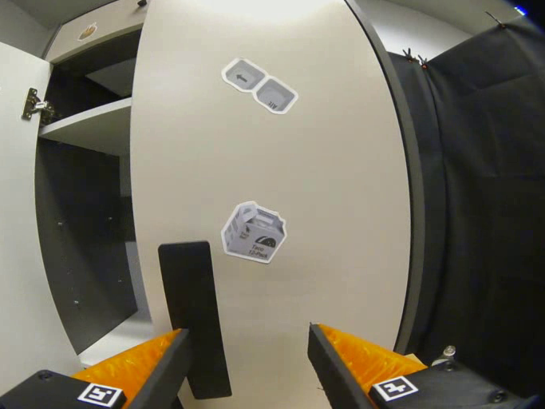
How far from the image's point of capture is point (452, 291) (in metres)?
0.846

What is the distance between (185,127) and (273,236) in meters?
0.128

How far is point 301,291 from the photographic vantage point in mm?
216

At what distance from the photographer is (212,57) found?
204mm

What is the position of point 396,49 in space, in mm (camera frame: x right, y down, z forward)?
(661, -892, 960)

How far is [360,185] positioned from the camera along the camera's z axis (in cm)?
22.6

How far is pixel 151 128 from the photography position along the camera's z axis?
0.193 metres

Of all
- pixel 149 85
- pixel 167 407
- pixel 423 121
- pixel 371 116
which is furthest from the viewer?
pixel 423 121

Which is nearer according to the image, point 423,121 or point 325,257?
point 325,257

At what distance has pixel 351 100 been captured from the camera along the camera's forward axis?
227 mm

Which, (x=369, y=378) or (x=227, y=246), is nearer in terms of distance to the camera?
(x=369, y=378)

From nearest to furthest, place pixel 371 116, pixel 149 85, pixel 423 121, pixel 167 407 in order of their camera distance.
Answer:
pixel 167 407, pixel 149 85, pixel 371 116, pixel 423 121

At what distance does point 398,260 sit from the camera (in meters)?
0.234

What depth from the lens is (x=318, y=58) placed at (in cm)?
22.3

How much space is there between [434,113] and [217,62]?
1.131 meters

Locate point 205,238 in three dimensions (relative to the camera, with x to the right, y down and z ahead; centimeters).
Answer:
(-5.4, 3.1, 20.0)

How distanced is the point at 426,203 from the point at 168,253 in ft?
3.348

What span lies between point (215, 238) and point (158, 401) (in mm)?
148

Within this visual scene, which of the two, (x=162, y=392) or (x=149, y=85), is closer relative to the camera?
(x=162, y=392)

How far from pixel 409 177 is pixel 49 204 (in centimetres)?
49.8

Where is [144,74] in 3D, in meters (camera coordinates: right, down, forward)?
(-0.115, -0.143, 0.192)

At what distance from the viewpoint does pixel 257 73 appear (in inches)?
8.29

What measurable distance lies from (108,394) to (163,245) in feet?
0.493
